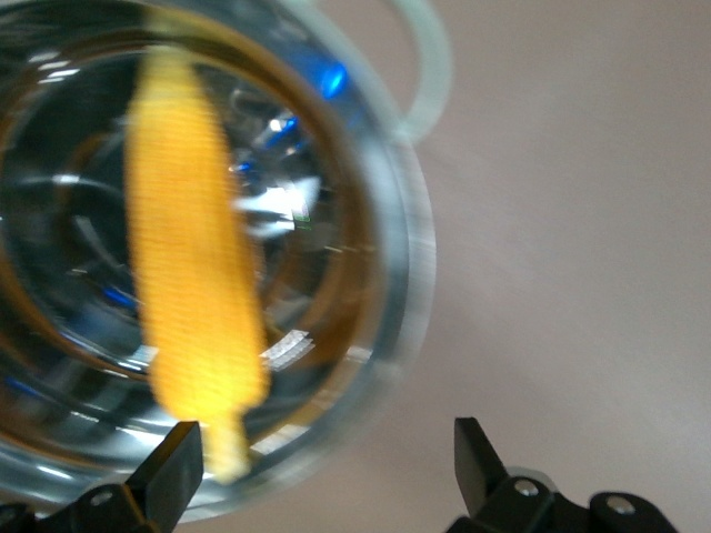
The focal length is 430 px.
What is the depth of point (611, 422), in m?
0.40
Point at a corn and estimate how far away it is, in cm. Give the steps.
Pixel: (189, 244)
Endpoints: (159, 45), (225, 482)
Size in the image = √((225 - 159)² + (482 - 45)²) = 442 px
Physical size ≈ 21.3 cm
Distance from the camera = focal length · physical size / size in the image = 430 · 21.3 / 442 = 20.7 cm
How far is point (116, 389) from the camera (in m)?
0.25
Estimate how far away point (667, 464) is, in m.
0.42
